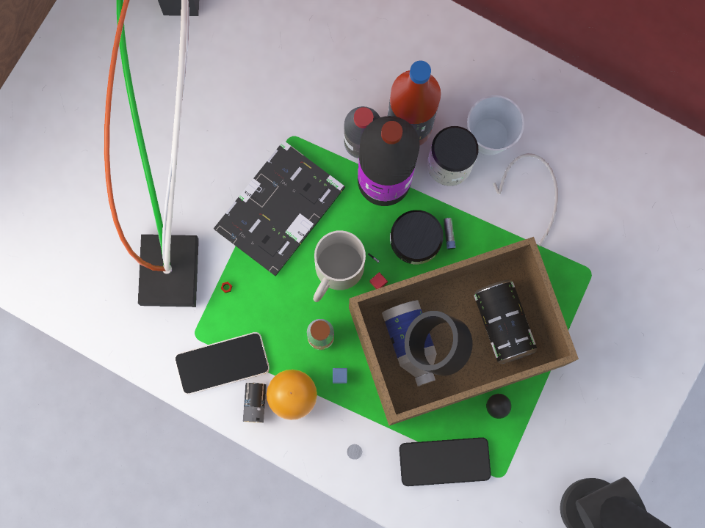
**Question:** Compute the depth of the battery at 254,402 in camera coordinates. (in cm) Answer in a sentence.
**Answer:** That's 207 cm.

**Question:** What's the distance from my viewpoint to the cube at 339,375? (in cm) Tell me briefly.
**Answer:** About 209 cm from the camera.

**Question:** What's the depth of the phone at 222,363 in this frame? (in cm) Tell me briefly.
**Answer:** About 210 cm from the camera.

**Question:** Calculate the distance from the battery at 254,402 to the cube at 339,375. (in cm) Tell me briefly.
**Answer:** 14 cm

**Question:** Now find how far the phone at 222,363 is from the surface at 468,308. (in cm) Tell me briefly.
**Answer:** Roughly 41 cm.

